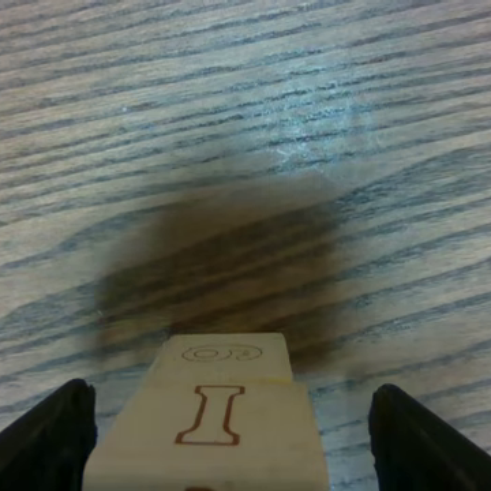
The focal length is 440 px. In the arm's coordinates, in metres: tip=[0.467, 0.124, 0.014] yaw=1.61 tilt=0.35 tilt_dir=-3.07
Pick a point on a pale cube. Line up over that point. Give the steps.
Pale cube: pixel (213, 430)
Where the gripper would land: (243, 373)
Offset right in the picture ≈ -0.004 m
Offset up in the picture ≈ 0.009 m (as if seen from straight overhead; perspective puts the point's pixel below the landing spot)
Picture right, in the arm's axes = (cos(yaw), sin(yaw)) = (cos(1.61), sin(1.61)) = (-0.039, 0.999)
Picture up, in the arm's axes = (-sin(yaw), cos(yaw)) = (-0.999, -0.039)
Move = offset right × picture right + offset up × picture up = -0.004 × (-0.039, 0.999) + 0.009 × (-0.999, -0.039) = (-0.009, -0.004) m
Target = tip + move = (0.467, 0.124) + (-0.009, -0.004) = (0.458, 0.120) m
Distance to move = √((-0.009)² + (-0.004)²) = 0.010 m
Lined up already (within 0.02 m)? 0.010 < 0.02, so yes
